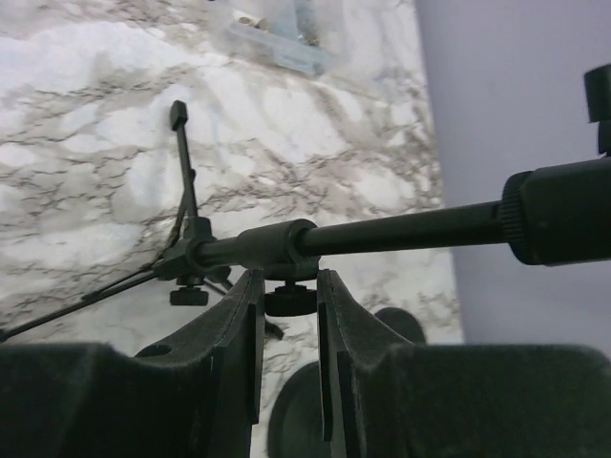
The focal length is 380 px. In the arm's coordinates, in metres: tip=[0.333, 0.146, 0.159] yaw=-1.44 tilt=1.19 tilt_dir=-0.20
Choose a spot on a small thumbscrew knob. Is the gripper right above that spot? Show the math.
Small thumbscrew knob: at (289, 301)
Going straight down, the gripper lands at: (292, 280)
Error right in the image ~ -0.006 m
Error up in the image ~ -0.007 m
Image right, in the arm's axes = (cos(yaw), sin(yaw)) = (cos(-1.44), sin(-1.44)) = (0.130, -0.991)
Image up, in the arm's axes = (-sin(yaw), cos(yaw)) = (0.991, 0.130)
Move = error right * image right + error up * image up = -0.006 * (0.130, -0.991) + (-0.007) * (0.991, 0.130) = (-0.008, 0.005) m
New position = tip + move = (0.333, 0.146) + (-0.008, 0.005) = (0.325, 0.151) m
Distance to move = sqrt((-0.008)**2 + 0.005**2) = 0.009 m
Lined up (within 0.02 m)? 0.009 < 0.02, so yes
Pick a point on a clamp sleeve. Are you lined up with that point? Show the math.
Clamp sleeve: at (276, 245)
Going straight down, the gripper lands at: (292, 280)
Error right in the image ~ -0.011 m
Error up in the image ~ 0.013 m
Image right, in the arm's axes = (cos(yaw), sin(yaw)) = (cos(-1.44), sin(-1.44)) = (0.130, -0.991)
Image up, in the arm's axes = (-sin(yaw), cos(yaw)) = (0.991, 0.130)
Move = error right * image right + error up * image up = -0.011 * (0.130, -0.991) + 0.013 * (0.991, 0.130) = (0.011, 0.013) m
New position = tip + move = (0.333, 0.146) + (0.011, 0.013) = (0.344, 0.159) m
Distance to move = sqrt(0.011**2 + 0.013**2) = 0.017 m
Lined up (within 0.02 m)? 0.017 < 0.02, so yes
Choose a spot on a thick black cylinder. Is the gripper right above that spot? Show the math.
Thick black cylinder: at (563, 212)
Going straight down, the gripper lands at: (292, 280)
Error right in the image ~ 0.000 m
Error up in the image ~ 0.009 m
Image right, in the arm's axes = (cos(yaw), sin(yaw)) = (cos(-1.44), sin(-1.44)) = (0.130, -0.991)
Image up, in the arm's axes = (-sin(yaw), cos(yaw)) = (0.991, 0.130)
Move = error right * image right + error up * image up = 0.000 * (0.130, -0.991) + 0.009 * (0.991, 0.130) = (0.009, 0.001) m
New position = tip + move = (0.333, 0.146) + (0.009, 0.001) = (0.342, 0.147) m
Distance to move = sqrt(0.009**2 + 0.001**2) = 0.009 m
Lined up (within 0.02 m)? 0.009 < 0.02, so yes
